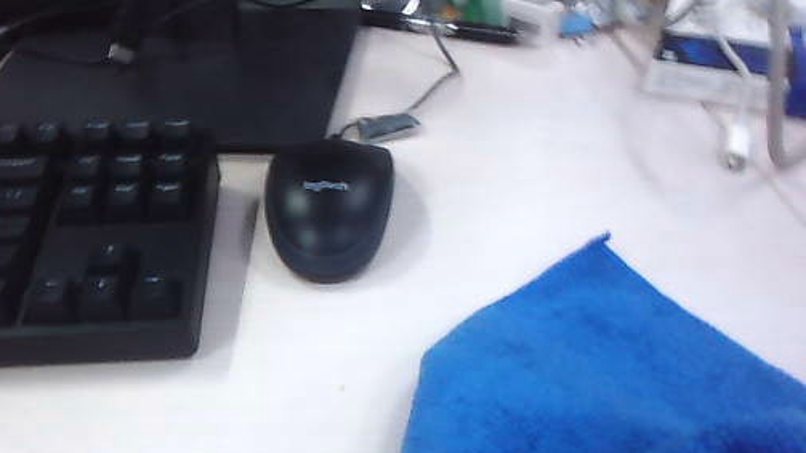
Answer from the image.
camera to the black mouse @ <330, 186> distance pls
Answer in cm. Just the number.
32.6
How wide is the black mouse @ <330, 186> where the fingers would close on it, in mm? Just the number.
56
